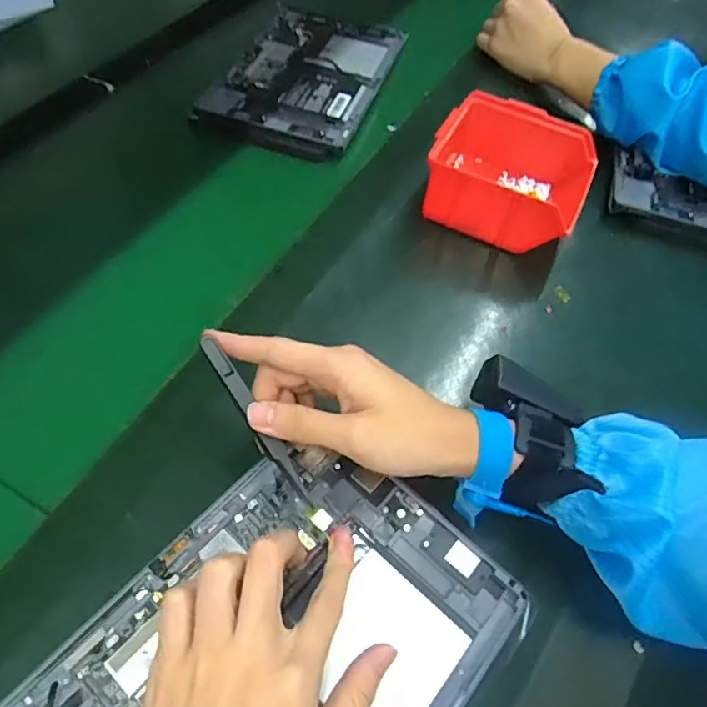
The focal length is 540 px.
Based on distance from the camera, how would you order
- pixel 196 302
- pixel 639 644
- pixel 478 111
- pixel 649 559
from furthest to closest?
pixel 478 111
pixel 196 302
pixel 639 644
pixel 649 559

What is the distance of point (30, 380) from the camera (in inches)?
15.38

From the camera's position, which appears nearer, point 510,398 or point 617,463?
point 617,463

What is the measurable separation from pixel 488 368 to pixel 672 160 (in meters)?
0.356

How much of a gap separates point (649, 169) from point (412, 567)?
48.1 cm

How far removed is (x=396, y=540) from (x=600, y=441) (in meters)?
0.132

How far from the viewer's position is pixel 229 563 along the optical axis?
24.4 cm

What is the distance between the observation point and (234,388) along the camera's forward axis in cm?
30.9

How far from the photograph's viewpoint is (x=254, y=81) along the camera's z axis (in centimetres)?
61.8

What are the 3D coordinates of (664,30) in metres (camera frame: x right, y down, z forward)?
(0.528, -0.548, 0.922)

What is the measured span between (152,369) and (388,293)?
198mm

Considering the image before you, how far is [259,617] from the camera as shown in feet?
0.788

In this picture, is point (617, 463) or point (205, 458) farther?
point (205, 458)

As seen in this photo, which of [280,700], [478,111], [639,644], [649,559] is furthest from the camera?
[478,111]

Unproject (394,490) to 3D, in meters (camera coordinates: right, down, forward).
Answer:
(0.025, 0.083, 0.329)

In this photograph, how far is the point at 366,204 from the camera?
51.4 centimetres

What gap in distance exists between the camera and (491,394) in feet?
1.192

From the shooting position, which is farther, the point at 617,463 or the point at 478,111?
the point at 478,111

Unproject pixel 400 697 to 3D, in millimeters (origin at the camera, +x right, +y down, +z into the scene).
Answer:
(29, 213, 337)

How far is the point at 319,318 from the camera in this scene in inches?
17.40

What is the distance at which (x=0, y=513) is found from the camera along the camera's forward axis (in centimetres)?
34.1

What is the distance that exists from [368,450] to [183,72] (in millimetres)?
596
